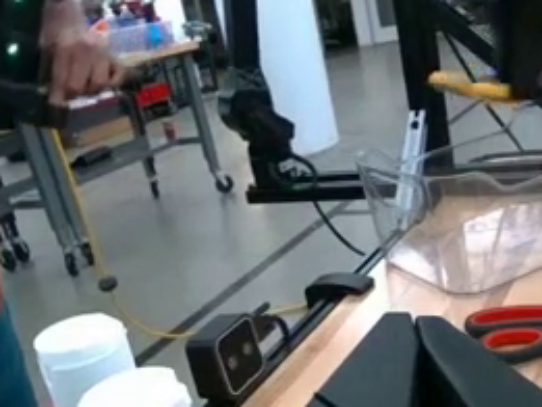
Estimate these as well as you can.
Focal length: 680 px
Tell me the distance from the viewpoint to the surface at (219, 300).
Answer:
about 249.2 cm
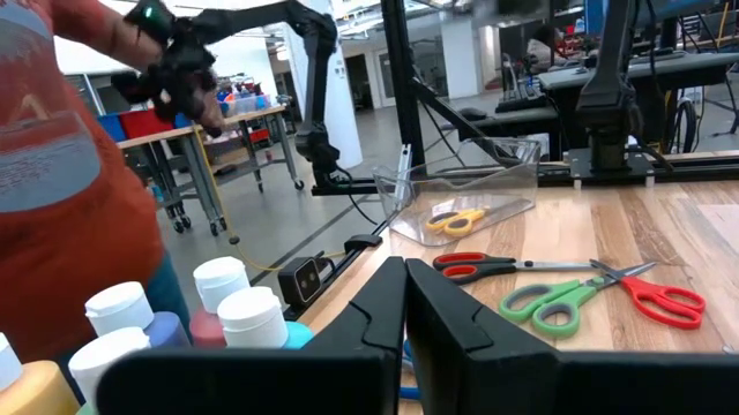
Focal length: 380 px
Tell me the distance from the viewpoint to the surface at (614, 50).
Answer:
about 60.4 cm
